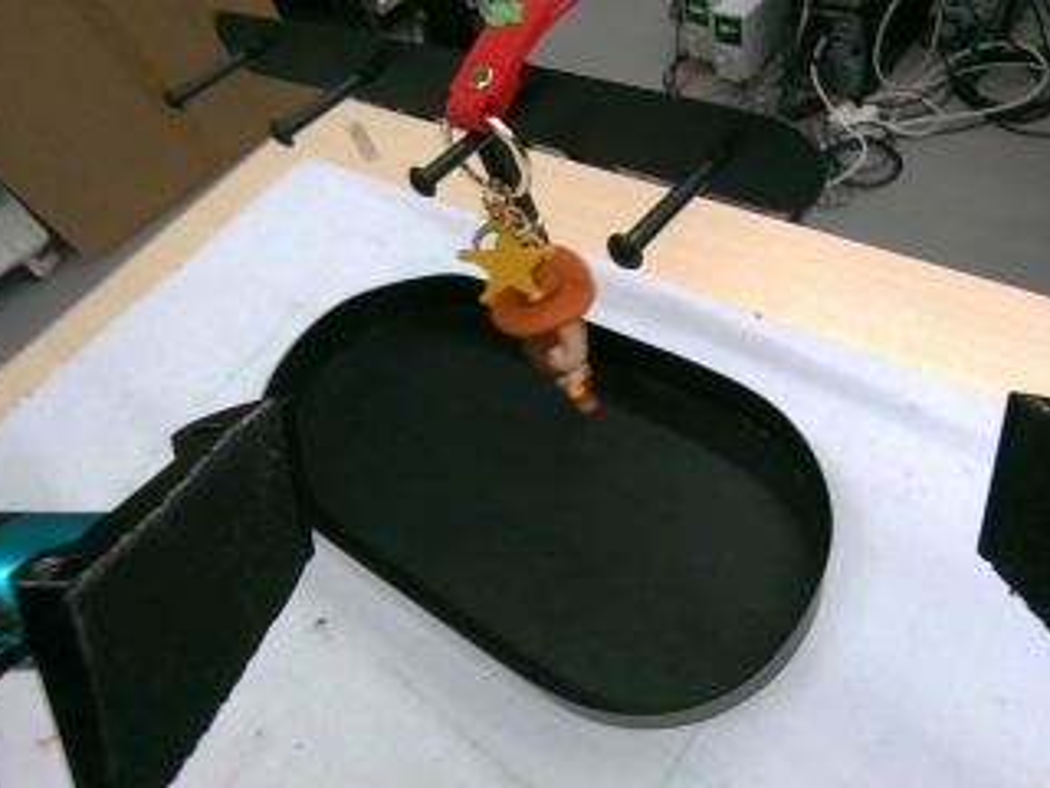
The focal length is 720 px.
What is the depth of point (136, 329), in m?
0.487
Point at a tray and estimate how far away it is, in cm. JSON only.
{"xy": [608, 536], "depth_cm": 31.7}
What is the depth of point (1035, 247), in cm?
112.7
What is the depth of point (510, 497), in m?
0.340
